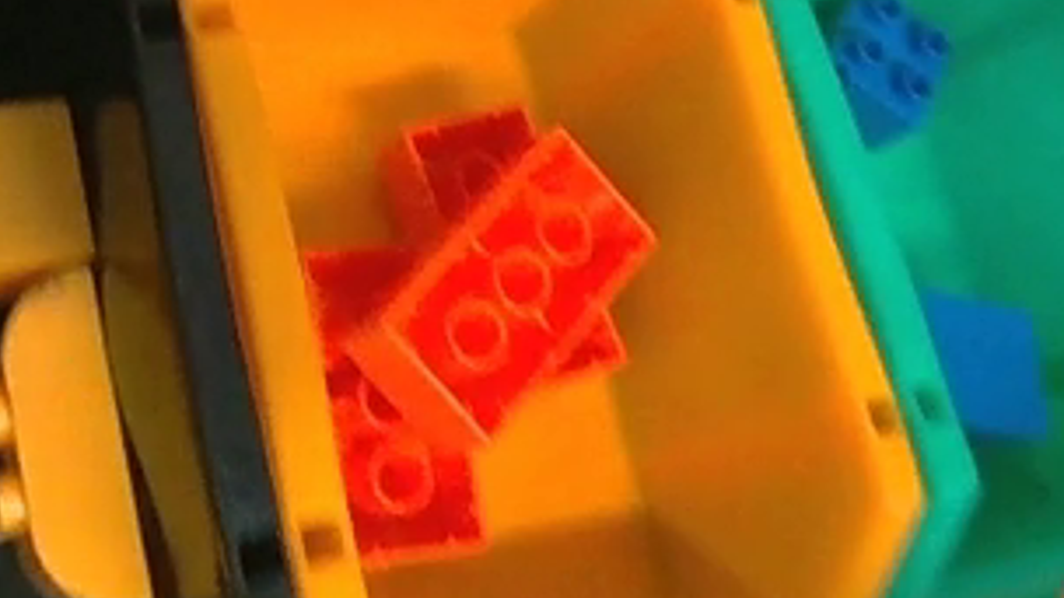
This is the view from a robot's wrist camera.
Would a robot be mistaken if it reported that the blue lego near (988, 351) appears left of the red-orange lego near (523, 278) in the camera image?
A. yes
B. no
A. yes
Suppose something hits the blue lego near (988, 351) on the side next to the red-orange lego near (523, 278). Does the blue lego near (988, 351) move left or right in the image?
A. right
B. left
A. right
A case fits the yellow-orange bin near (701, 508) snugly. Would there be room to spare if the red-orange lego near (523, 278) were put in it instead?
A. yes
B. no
A. yes
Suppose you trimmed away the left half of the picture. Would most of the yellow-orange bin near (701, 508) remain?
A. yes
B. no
A. yes
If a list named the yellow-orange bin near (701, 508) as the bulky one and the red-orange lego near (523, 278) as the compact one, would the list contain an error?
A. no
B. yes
A. no
